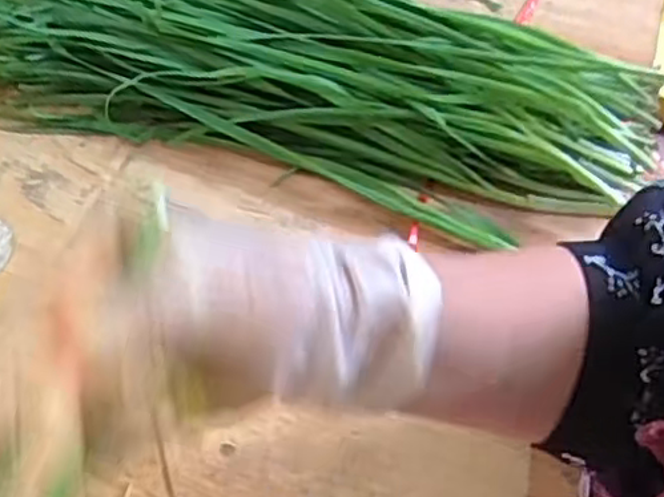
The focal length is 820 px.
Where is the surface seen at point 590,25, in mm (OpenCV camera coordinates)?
(201, -175, 642)

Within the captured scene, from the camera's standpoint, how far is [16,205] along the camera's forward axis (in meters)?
0.495

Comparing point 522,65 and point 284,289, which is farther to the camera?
point 522,65

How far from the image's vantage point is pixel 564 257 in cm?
34.1

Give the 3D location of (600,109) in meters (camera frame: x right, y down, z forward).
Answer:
(0.167, -0.087, 0.516)

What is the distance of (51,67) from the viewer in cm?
54.1

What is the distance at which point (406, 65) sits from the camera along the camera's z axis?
0.508 metres

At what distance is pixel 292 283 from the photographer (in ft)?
0.829

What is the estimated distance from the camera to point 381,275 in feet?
0.922

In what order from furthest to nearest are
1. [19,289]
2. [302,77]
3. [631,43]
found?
[631,43]
[302,77]
[19,289]

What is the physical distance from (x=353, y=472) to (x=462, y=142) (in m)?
0.214

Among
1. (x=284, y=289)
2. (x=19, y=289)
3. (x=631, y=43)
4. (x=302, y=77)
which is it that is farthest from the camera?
(x=631, y=43)

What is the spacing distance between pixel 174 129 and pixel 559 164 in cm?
24.6

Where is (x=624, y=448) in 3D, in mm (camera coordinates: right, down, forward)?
(114, 78, 333)

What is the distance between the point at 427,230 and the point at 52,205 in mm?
232

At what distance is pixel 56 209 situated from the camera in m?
0.495

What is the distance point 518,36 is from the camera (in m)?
0.528

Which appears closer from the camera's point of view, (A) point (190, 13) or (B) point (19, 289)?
(B) point (19, 289)

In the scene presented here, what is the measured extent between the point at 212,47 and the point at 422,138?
0.496ft

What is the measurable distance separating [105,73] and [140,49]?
2.8 centimetres

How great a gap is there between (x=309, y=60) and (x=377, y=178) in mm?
86

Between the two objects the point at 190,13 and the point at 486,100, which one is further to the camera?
the point at 190,13

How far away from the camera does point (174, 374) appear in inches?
8.06
